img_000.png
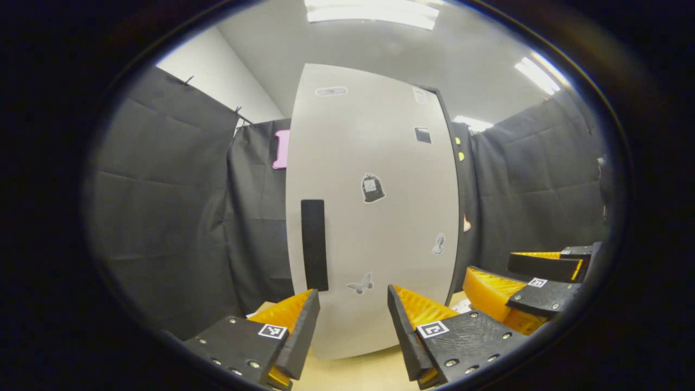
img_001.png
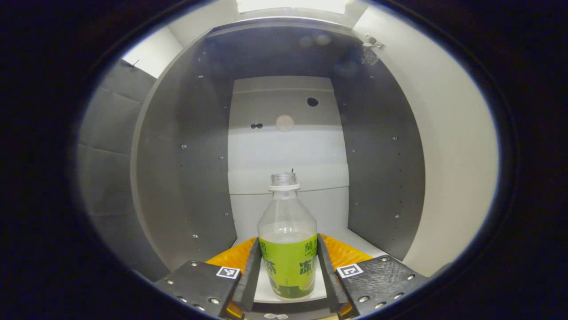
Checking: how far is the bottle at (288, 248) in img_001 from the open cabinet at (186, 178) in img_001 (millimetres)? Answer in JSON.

{"answer_mm": 193}

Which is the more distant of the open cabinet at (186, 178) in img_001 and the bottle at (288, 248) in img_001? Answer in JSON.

{"answer": "open cabinet"}

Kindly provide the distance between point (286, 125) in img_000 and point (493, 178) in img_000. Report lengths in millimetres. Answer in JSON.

{"answer_mm": 1495}

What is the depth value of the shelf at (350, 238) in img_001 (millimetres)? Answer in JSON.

{"answer_mm": 313}

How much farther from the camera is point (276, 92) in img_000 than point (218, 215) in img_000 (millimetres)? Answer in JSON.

{"answer_mm": 1242}

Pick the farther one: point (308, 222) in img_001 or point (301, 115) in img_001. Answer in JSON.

{"answer": "point (301, 115) in img_001"}

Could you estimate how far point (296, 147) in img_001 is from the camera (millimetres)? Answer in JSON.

{"answer_mm": 390}

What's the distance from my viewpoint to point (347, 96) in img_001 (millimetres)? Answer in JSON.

{"answer_mm": 342}

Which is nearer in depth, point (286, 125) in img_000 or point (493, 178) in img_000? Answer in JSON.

{"answer": "point (493, 178) in img_000"}

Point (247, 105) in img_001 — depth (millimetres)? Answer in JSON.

{"answer_mm": 402}

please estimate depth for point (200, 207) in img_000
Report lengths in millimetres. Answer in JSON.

{"answer_mm": 710}

